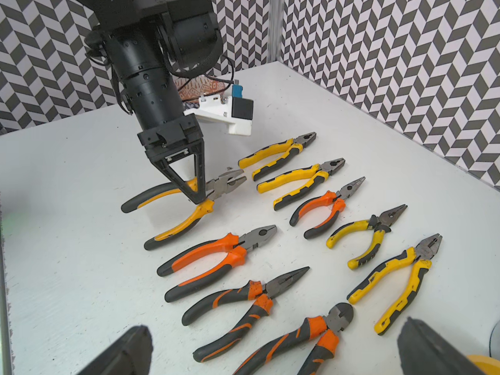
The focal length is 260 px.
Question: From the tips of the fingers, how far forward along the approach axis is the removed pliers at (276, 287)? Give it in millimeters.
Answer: 168mm.

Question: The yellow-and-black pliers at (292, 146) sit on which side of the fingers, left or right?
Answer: Right.

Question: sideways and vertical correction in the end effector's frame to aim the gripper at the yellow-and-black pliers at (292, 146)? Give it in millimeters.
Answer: Right by 65mm / down by 75mm.

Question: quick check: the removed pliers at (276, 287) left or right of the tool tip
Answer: Right.

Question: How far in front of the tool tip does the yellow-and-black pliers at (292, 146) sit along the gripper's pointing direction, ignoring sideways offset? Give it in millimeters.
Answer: 418mm.

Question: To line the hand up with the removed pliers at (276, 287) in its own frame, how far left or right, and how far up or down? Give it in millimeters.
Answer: Right by 22mm / down by 158mm.

